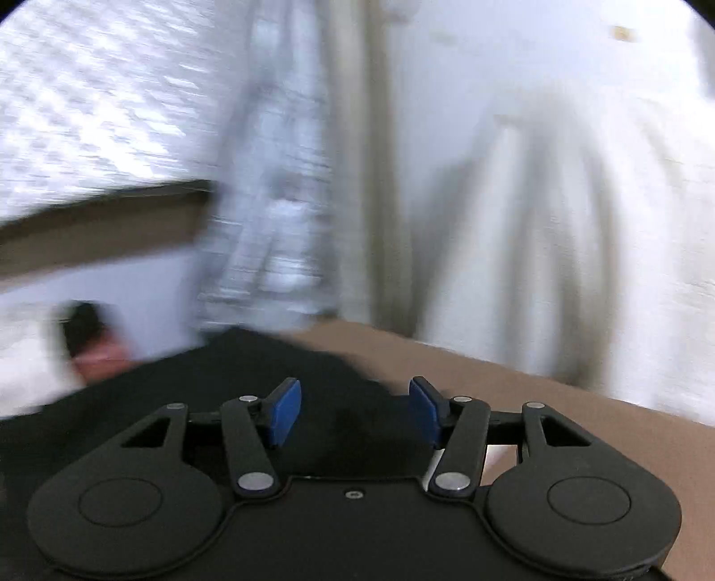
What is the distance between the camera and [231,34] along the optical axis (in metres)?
0.558

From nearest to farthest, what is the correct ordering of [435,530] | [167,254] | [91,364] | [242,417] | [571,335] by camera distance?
[435,530], [242,417], [91,364], [571,335], [167,254]

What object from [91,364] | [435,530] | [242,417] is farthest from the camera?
[91,364]

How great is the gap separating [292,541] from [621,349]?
0.598 metres

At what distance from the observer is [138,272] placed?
65.0 cm

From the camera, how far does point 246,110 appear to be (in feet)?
2.224

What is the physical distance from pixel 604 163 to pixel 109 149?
0.937m

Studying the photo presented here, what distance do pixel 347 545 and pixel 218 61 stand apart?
0.839 meters

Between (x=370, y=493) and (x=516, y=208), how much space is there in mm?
681

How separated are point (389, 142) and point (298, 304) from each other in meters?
0.581

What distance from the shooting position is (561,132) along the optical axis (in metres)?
0.527

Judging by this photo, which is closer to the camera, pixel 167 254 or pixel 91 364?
pixel 91 364

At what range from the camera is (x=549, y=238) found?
21.73 inches

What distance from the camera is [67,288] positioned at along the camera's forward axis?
0.524m

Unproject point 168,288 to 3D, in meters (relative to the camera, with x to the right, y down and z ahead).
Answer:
(-0.423, -0.058, 0.712)

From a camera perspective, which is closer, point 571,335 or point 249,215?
point 571,335

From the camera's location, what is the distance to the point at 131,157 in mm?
489

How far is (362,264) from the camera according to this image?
3.151ft

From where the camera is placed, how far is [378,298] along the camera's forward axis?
3.342 ft

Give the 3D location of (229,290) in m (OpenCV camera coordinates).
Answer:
(-0.284, -0.054, 0.770)

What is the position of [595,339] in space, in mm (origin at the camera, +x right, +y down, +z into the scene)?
(421, 44, 466)

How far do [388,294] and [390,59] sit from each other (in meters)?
0.782

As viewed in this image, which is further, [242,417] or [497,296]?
[497,296]
